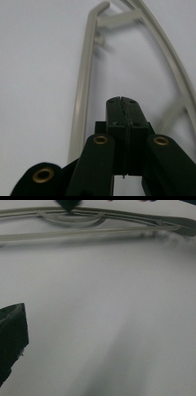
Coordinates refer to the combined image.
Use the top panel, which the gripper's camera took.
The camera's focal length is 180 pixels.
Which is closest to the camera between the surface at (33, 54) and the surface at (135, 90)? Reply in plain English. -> The nearer to the camera, of the surface at (33, 54) and the surface at (135, 90), is the surface at (135, 90).
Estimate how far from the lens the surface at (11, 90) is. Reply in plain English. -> Relative to the camera, the surface at (11, 90) sits at a depth of 0.182 metres.
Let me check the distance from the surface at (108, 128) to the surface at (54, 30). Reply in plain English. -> The distance of the surface at (108, 128) from the surface at (54, 30) is about 0.171 metres.
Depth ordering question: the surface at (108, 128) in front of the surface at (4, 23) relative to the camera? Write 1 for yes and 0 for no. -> 1
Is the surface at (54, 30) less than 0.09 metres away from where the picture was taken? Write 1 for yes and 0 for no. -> 0
